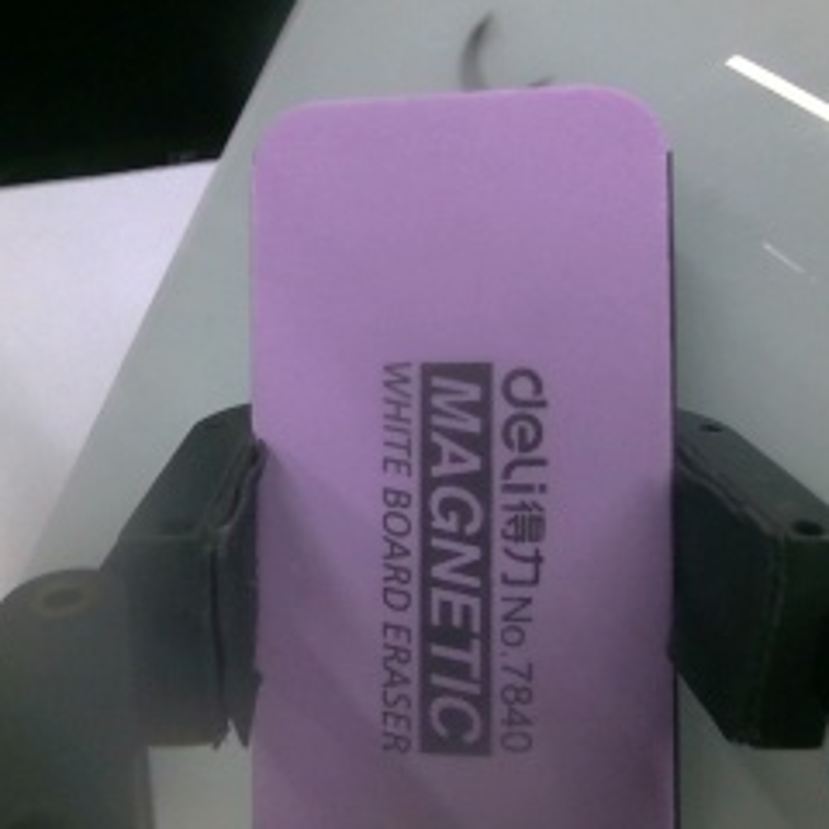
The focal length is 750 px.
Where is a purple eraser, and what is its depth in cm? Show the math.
Pixel: (464, 264)
Endpoints: (271, 459), (671, 459)
Size in the image = 671 − 271 = 400 px
True size ≈ 4.6 cm
Distance = focal length × true size ÷ size in the image = 750 × 4.6 ÷ 400 = 8.6 cm
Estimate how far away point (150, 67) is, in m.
1.351
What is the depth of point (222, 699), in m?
0.074
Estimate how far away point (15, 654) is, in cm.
6.0
